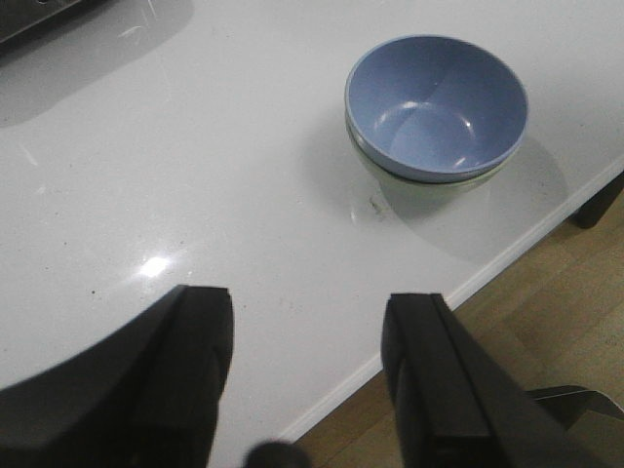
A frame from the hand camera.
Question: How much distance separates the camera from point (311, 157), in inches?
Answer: Roughly 16.7 in.

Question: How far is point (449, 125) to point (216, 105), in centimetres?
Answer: The distance is about 21.8 cm.

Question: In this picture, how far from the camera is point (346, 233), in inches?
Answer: Its depth is about 15.2 in.

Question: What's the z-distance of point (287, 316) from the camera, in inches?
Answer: Roughly 14.1 in.

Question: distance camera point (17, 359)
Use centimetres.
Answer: Roughly 36.2 cm.

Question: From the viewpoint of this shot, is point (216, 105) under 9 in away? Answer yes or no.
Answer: No

